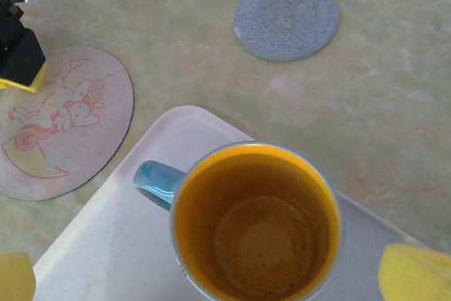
Please identify which of the grey-blue coaster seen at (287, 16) and the white tray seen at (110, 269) is closest to the gripper fingertips. white tray
